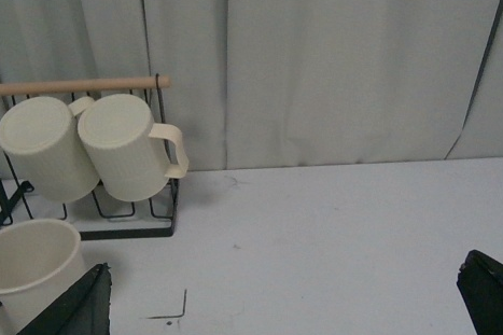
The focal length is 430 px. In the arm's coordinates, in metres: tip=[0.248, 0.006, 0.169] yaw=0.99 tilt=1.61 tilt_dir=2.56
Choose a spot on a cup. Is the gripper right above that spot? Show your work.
Cup: pixel (23, 267)
Going straight down, the gripper lands: below the image
Error right in the image ≈ -0.220 m
Error up in the image ≈ 0.240 m
Image right, in the arm's axes = (cos(yaw), sin(yaw)) = (cos(0.99), sin(0.99)) = (0.549, 0.836)
Image up, in the arm's axes = (-sin(yaw), cos(yaw)) = (-0.836, 0.549)
Move = error right · image right + error up · image up = -0.220 · (0.549, 0.836) + 0.240 · (-0.836, 0.549) = (-0.321, -0.052) m
Target = tip + move = (0.248, 0.006) + (-0.321, -0.052) = (-0.073, -0.046) m
Length of the move = √((-0.321)² + (-0.052)²) = 0.325 m
Lined up (within 0.02 m)? 0.325 ≥ 0.02, so no
